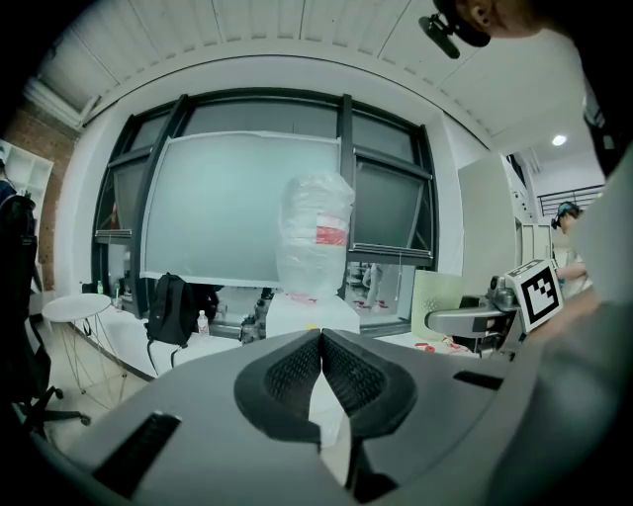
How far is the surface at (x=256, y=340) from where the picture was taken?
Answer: approximately 82.4 centimeters
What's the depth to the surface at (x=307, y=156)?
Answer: approximately 105.4 centimeters
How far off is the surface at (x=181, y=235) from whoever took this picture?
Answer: approximately 90.5 centimeters
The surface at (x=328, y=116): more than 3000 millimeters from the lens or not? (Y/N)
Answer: N
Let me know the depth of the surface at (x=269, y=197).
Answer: approximately 101.4 centimeters
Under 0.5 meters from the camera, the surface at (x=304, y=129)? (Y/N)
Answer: N
